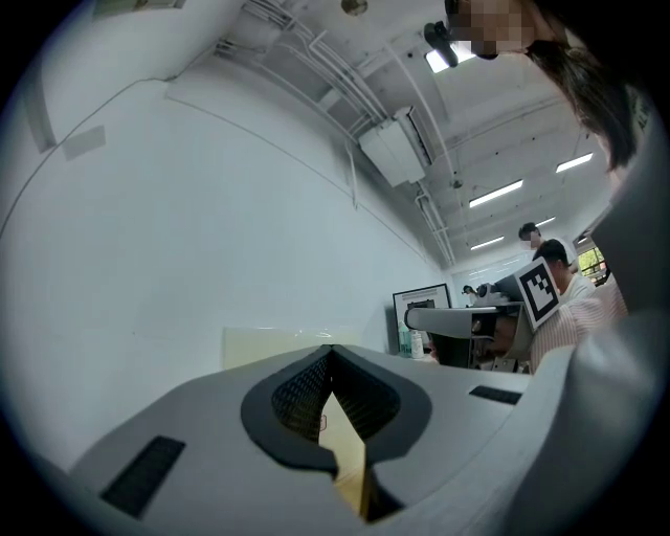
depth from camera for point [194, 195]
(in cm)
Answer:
47.2 cm
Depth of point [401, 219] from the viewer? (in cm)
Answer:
253.6 cm
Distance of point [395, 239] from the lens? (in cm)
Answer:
196.7 cm
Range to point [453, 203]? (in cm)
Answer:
351.8 cm
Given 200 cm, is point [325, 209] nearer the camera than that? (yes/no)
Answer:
Yes
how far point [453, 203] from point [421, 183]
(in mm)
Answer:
2455 mm
